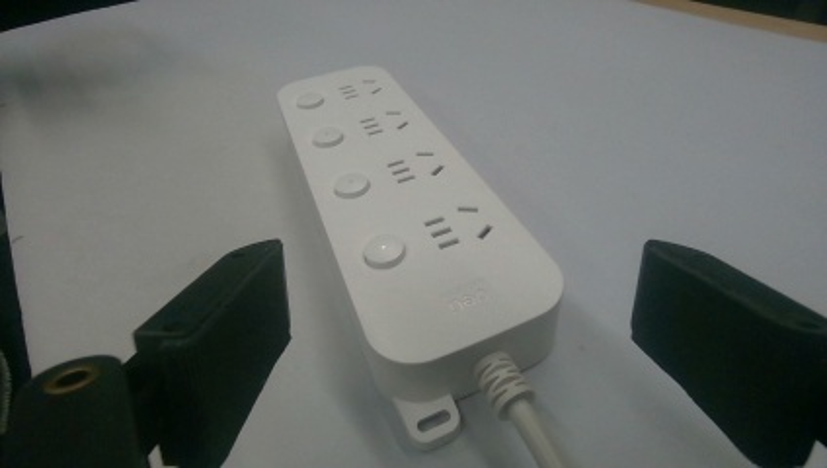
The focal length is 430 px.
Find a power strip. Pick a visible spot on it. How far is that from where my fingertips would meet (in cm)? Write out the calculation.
Where the fingertips would meet: at (446, 258), depth ≈ 11.2 cm
Power strip: at (451, 277), depth ≈ 14.0 cm
Forward = object depth − fingertip depth = 14.0 − 11.2 = 2.8 cm
Right of the fingertips ≈ 0.4 cm
Down from the fingertips ≈ 0.8 cm
Distance = √(forward² + right² + down²) = √(2.8² + 0.4² + 0.8²) = 2.9 cm
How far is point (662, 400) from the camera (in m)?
0.139
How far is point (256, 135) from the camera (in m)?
0.274
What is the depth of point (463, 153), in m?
0.246
